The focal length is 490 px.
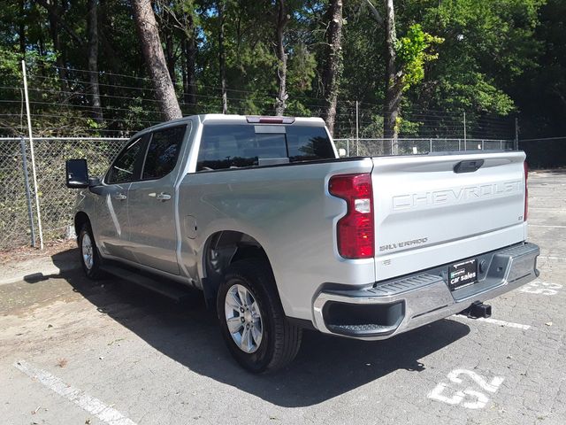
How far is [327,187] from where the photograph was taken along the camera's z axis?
119 inches

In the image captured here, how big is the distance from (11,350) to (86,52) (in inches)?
553

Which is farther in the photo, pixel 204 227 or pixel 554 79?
pixel 554 79

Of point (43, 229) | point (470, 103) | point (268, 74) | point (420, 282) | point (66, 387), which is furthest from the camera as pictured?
point (470, 103)

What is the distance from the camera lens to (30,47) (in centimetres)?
1967

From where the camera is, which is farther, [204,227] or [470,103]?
[470,103]

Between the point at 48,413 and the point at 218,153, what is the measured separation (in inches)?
101

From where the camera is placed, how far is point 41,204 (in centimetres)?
905

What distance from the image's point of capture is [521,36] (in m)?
27.0

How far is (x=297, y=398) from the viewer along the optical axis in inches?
135

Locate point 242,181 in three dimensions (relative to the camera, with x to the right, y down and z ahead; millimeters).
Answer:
(-304, -230, 3680)

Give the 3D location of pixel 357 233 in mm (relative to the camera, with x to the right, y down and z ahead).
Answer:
(454, 126, 2963)

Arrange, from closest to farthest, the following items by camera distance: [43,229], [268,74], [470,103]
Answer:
1. [43,229]
2. [268,74]
3. [470,103]

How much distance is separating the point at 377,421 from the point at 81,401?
6.92ft

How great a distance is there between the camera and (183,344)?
4.52m

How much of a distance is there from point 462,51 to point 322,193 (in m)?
27.3

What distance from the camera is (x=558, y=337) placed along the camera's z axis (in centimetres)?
426

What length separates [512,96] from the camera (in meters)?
31.8

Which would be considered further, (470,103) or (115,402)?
(470,103)

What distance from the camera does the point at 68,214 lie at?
9.38m

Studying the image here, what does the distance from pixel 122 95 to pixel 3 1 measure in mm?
4261

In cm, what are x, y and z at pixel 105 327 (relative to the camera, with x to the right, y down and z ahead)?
(-186, 120, 511)

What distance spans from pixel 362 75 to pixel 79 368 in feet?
88.8
